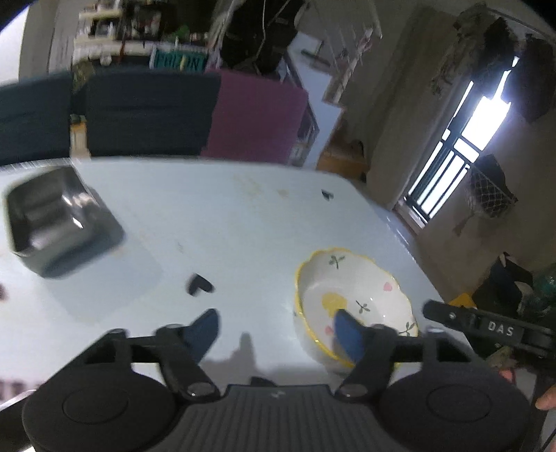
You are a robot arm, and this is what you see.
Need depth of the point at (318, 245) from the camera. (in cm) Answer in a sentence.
From the lens, the point at (318, 245) is about 35.4 cm away.

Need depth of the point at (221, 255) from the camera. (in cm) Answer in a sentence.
From the lens, the point at (221, 255) is about 28.3 cm away.

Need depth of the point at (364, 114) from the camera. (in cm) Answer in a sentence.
From the lens, the point at (364, 114) is about 230.0 cm away.

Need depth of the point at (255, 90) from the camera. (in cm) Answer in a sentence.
From the lens, the point at (255, 90) is about 147.4 cm away.

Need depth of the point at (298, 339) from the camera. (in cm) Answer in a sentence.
From the lens, the point at (298, 339) is about 24.2 cm away.

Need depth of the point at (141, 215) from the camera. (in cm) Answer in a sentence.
From the lens, the point at (141, 215) is about 28.3 cm away.

